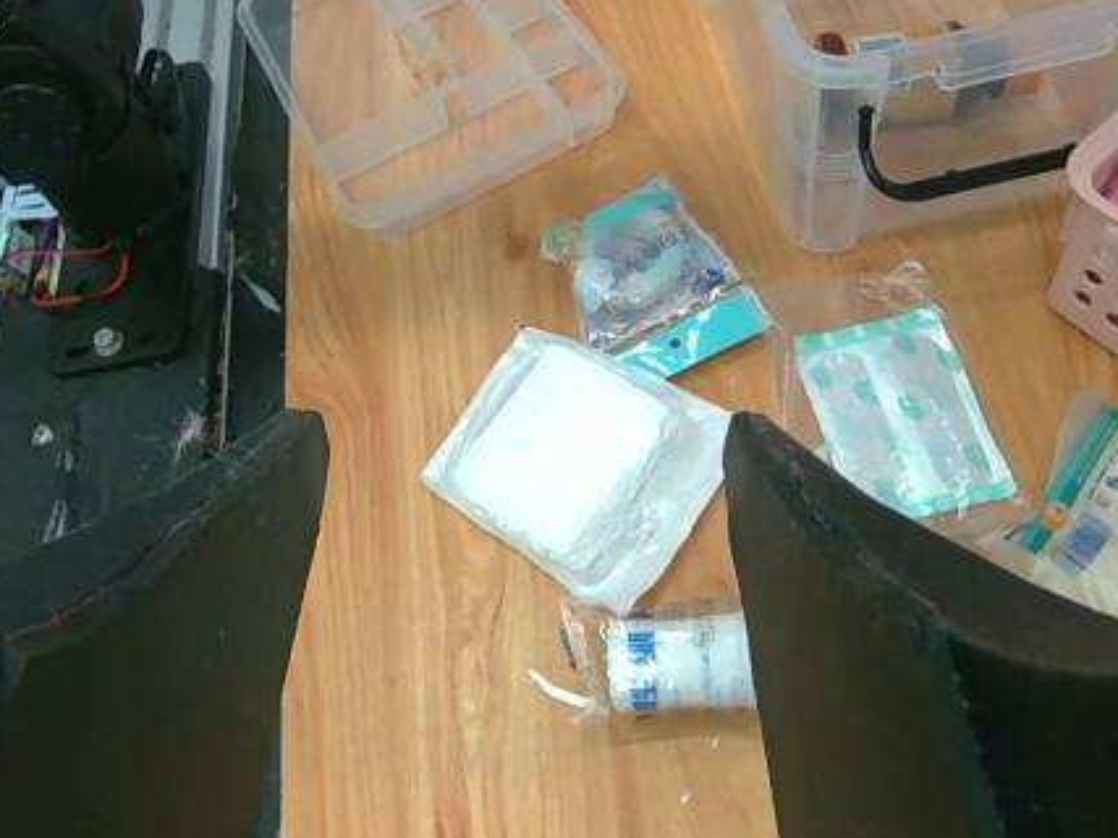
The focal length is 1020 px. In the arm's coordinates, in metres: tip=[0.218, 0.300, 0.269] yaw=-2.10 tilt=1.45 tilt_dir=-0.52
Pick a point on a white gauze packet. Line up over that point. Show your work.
White gauze packet: pixel (582, 456)
Where the gripper would land: (629, 757)
Error right in the image ~ -0.014 m
Error up in the image ~ 0.111 m
Image right, in the arm's axes = (cos(yaw), sin(yaw)) = (cos(-2.10), sin(-2.10)) = (-0.505, -0.863)
Image up, in the arm's axes = (-sin(yaw), cos(yaw)) = (0.863, -0.505)
Move = error right * image right + error up * image up = -0.014 * (-0.505, -0.863) + 0.111 * (0.863, -0.505) = (0.103, -0.044) m
Target = tip + move = (0.218, 0.300) + (0.103, -0.044) = (0.321, 0.256) m
Length of the move = sqrt(0.103**2 + (-0.044)**2) = 0.112 m
Lined up already (within 0.02 m)? 0.112 >= 0.02, so no
